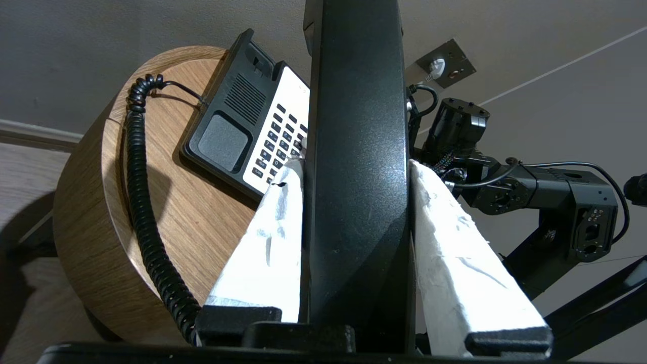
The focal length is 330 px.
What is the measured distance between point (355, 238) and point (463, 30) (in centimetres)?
72.7

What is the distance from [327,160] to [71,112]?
2.405ft

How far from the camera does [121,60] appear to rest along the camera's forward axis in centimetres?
53.2

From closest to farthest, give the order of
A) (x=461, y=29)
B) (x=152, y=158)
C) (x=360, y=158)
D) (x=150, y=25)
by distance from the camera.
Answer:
(x=360, y=158)
(x=152, y=158)
(x=150, y=25)
(x=461, y=29)

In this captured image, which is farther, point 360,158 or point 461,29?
point 461,29

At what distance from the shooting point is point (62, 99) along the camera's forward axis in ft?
1.93

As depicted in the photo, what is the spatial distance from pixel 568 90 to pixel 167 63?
0.91 meters

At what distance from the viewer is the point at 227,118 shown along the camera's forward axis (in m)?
0.39

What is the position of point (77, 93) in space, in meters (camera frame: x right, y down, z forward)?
(-0.443, -0.169, 0.579)

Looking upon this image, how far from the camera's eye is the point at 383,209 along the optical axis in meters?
0.10

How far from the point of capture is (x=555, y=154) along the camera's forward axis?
79.5cm

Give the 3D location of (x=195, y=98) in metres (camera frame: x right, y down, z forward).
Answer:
(-0.153, -0.106, 0.387)

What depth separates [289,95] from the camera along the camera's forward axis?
0.47 meters

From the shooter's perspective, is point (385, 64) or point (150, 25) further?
point (150, 25)

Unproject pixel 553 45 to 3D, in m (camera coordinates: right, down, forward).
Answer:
(0.548, -0.340, 0.770)

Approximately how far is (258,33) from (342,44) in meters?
0.50

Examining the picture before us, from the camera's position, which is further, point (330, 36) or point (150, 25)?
point (150, 25)

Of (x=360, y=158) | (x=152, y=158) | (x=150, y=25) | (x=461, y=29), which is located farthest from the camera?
(x=461, y=29)

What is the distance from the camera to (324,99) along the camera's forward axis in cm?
10.9

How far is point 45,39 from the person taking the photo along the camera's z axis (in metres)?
0.47

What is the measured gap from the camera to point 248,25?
53.2 centimetres

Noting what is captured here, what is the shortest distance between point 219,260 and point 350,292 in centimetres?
30.0

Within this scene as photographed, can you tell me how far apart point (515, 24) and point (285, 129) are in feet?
1.91
